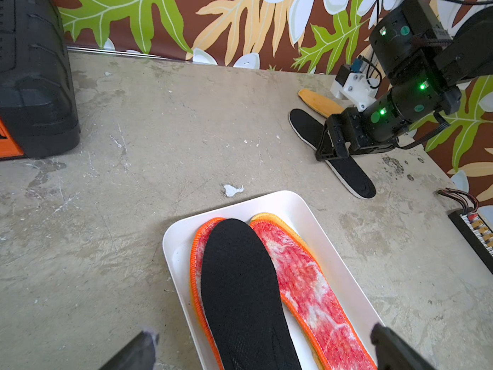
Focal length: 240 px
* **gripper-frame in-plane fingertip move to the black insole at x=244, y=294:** Left 26 millimeters / down 95 millimeters
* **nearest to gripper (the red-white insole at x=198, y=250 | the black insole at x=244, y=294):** The black insole
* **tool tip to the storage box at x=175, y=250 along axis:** 150 millimeters
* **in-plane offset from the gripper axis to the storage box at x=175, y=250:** Left 102 millimeters / down 67 millimeters
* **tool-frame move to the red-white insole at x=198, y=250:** Left 78 millimeters / down 68 millimeters / forward 151 millimeters
